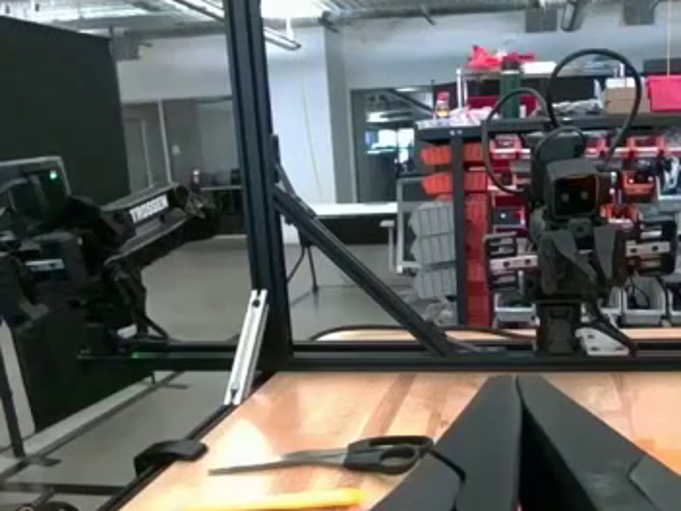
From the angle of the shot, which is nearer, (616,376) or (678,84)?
(616,376)

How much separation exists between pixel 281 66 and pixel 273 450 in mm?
4916

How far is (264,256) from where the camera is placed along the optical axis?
805 millimetres

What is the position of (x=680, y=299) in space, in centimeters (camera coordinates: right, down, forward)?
(126.6, 16.0, 215.2)

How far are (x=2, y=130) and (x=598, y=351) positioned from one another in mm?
2551

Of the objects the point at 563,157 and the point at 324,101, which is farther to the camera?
the point at 324,101

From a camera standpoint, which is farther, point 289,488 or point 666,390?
point 666,390

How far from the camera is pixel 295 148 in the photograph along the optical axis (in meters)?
5.20

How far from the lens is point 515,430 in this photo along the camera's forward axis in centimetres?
7.7

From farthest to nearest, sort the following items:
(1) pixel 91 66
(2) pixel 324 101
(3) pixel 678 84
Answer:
1. (2) pixel 324 101
2. (1) pixel 91 66
3. (3) pixel 678 84

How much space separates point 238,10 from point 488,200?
6.315 feet

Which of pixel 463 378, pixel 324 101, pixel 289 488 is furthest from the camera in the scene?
pixel 324 101

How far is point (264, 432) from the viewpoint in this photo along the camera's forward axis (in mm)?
641

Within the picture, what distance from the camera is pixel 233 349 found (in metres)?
0.86

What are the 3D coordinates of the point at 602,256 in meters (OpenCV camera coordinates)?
(0.240, 0.000, 0.544)

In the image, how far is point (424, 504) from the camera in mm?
60

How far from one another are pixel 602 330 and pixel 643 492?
2.404 ft

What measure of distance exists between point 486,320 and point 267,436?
1.97 meters

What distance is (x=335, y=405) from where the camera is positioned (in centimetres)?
69.0

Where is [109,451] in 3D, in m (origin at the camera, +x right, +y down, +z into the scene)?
(-0.907, 0.789, 2.637)

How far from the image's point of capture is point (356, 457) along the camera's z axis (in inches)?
21.77

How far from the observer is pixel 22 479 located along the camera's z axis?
2.47 metres

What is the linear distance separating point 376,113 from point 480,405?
5120 mm
